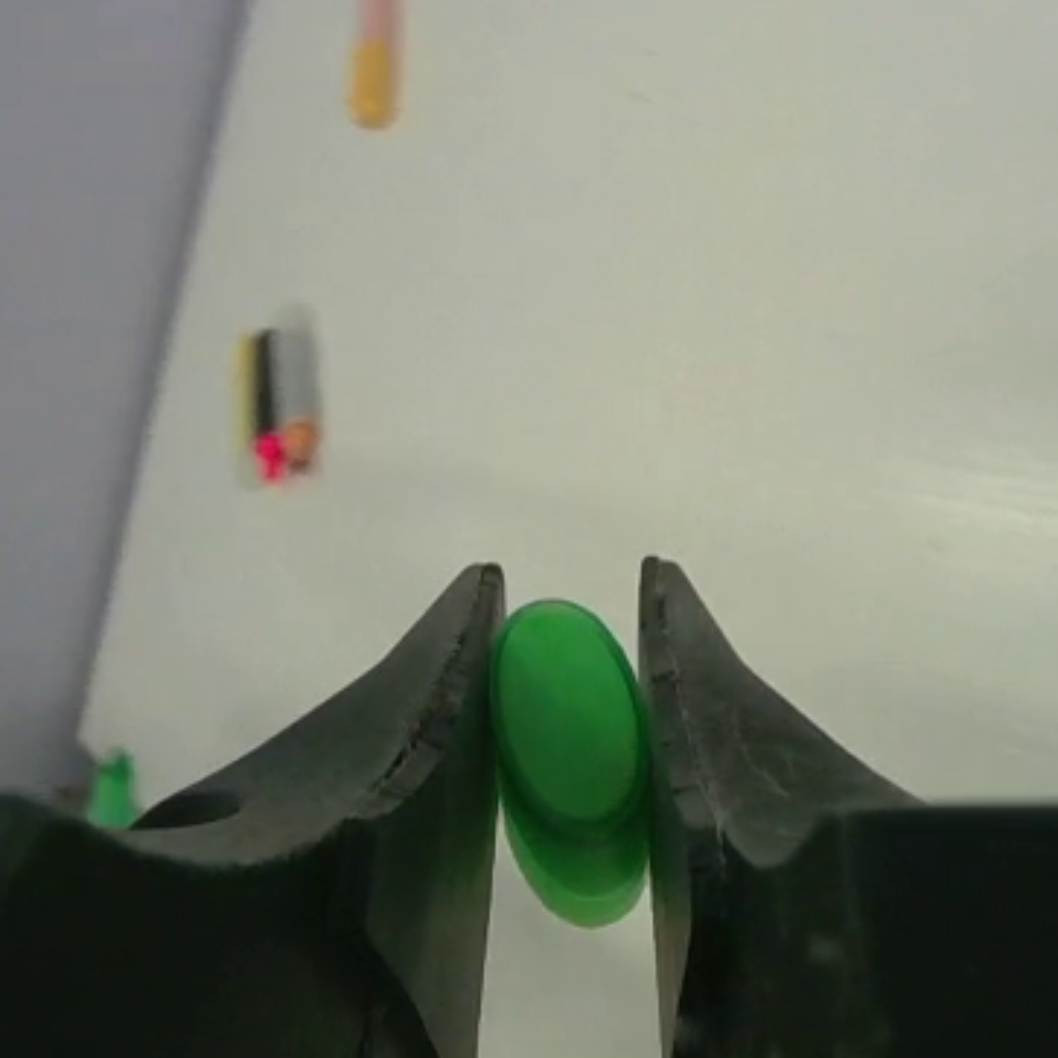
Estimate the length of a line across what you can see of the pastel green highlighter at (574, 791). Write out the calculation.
True span ≈ 3.4 cm
Edge pixels: (559, 602), (586, 925)
Span in pixels = √((586 − 559)² + (925 − 602)²) = 324 px
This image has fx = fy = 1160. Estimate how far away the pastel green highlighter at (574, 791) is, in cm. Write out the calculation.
Depth = focal length × true span / span in pixels = 1160 × 3.4 / 324 = 12.2 cm
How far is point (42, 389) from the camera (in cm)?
74.8
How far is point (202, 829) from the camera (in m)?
0.069
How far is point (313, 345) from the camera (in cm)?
62.1
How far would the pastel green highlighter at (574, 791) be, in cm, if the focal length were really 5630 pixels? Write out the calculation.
Depth = focal length × true span / span in pixels = 5630 × 3.4 / 324 = 59.1 cm
